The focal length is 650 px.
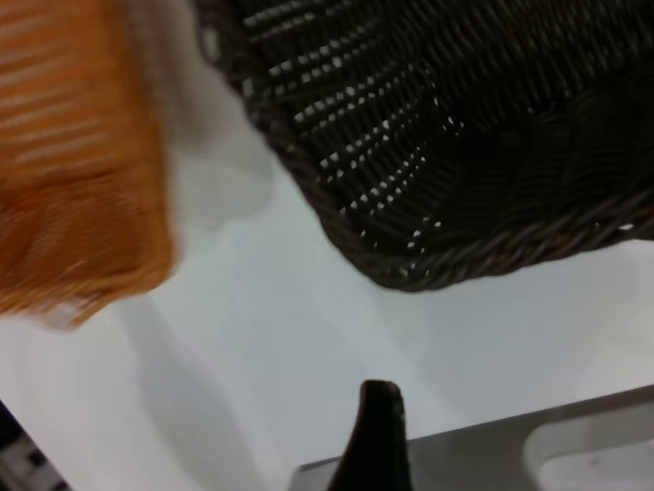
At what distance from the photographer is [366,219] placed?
26.7 centimetres

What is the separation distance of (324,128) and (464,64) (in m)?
0.08

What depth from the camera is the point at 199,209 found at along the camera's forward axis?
460 millimetres

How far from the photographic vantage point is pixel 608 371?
13.36 inches

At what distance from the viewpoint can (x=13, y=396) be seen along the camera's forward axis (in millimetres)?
810

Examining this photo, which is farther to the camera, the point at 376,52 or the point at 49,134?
the point at 49,134

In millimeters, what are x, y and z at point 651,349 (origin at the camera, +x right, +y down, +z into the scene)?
(157, 50, 321)

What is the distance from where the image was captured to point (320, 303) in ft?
1.43

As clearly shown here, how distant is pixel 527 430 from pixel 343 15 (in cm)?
25.6

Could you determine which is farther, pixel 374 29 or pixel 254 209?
pixel 254 209

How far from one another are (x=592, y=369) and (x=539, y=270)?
0.06m

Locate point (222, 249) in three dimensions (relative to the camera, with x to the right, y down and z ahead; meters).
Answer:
(-0.075, 0.003, 0.466)

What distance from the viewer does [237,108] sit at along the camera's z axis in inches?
15.70

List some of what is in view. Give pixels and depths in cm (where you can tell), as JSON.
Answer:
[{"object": "black basket", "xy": [461, 148], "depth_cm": 31.9}, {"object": "brown basket", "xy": [66, 192]}]

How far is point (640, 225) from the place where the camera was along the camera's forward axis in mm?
200

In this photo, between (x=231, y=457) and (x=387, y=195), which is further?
(x=231, y=457)

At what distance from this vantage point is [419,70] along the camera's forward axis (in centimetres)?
31.7

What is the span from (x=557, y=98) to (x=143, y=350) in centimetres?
43.0
